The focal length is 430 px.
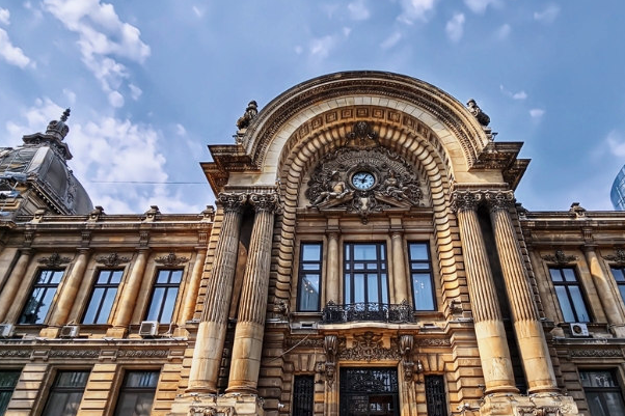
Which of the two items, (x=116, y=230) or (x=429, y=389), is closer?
(x=429, y=389)

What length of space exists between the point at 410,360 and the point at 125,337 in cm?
1194

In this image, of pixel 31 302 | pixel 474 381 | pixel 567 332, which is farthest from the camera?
pixel 31 302

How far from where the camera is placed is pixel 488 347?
14.0 meters

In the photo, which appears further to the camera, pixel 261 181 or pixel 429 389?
pixel 261 181

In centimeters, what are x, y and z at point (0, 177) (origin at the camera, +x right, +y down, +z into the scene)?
(-1404, -139, 2070)

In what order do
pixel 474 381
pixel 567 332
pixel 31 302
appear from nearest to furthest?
pixel 474 381
pixel 567 332
pixel 31 302

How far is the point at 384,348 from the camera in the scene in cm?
1573

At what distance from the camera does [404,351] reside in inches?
607

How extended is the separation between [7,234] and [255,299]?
46.8 feet

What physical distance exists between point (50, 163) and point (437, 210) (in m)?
24.0

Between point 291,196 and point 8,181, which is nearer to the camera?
point 291,196

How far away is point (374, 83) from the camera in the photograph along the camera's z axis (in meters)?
20.7

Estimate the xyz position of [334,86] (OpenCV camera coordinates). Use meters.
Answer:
(1.18, -5.93, 20.81)

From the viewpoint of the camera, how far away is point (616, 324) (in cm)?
1702

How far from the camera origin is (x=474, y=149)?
1850 centimetres

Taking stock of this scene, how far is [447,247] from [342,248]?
449 cm

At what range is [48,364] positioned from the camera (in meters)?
18.4

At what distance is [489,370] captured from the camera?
539 inches

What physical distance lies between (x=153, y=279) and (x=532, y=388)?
1625 cm

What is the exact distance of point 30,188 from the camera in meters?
24.8

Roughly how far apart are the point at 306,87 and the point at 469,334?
43.4ft

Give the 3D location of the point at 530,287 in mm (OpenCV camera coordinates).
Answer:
(7989, 2911, 15108)
